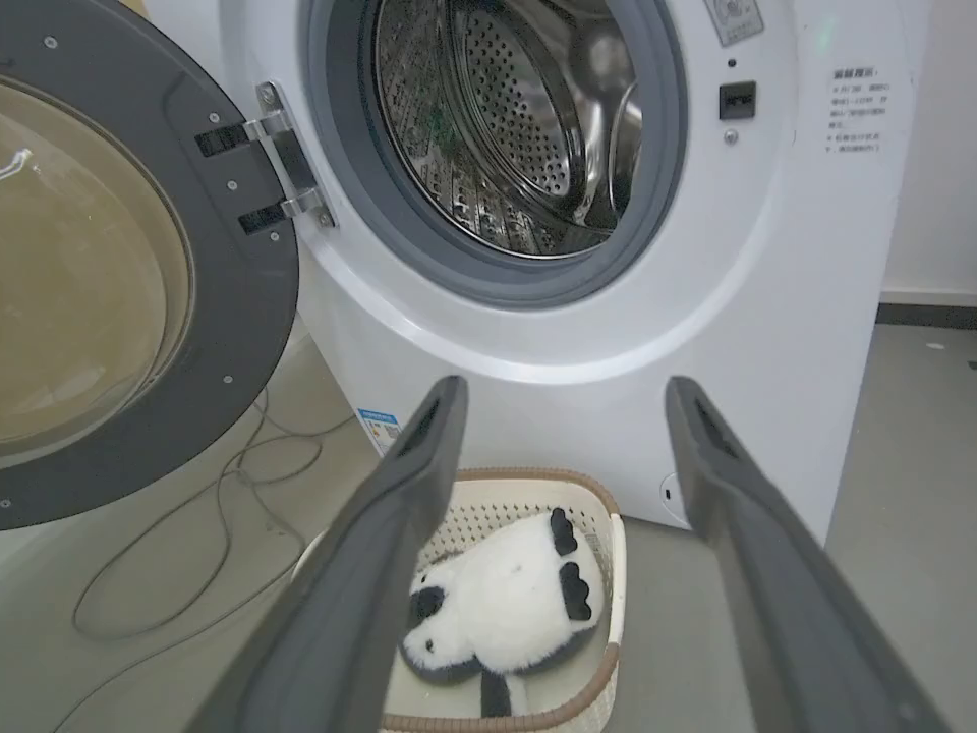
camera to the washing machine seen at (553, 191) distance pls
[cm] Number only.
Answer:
79.9
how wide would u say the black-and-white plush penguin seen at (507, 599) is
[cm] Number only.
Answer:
20.2
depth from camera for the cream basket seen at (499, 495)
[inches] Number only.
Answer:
22.0
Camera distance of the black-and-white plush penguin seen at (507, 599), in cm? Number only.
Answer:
46.3
